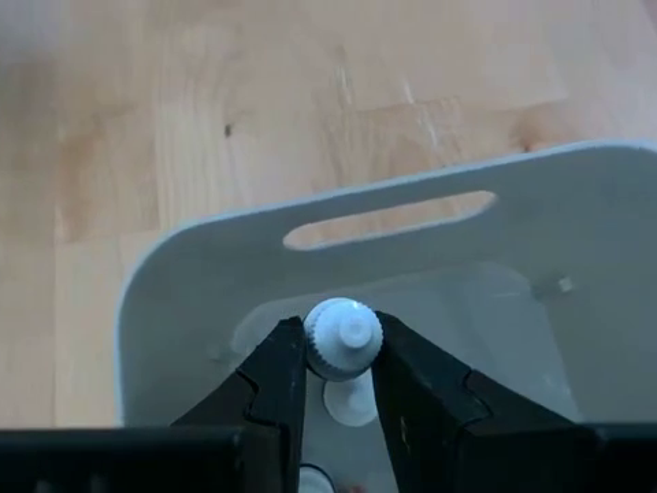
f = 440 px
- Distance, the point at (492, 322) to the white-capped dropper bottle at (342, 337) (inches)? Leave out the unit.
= 3.9
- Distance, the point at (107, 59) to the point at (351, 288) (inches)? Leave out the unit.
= 6.2
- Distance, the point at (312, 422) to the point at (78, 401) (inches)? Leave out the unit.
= 3.5
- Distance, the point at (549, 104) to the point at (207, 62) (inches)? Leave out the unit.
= 6.0
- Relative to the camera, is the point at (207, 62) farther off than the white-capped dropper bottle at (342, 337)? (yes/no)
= Yes.
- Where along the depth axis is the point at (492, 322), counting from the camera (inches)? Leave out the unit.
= 6.6
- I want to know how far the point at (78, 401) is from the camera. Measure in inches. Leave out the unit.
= 6.3
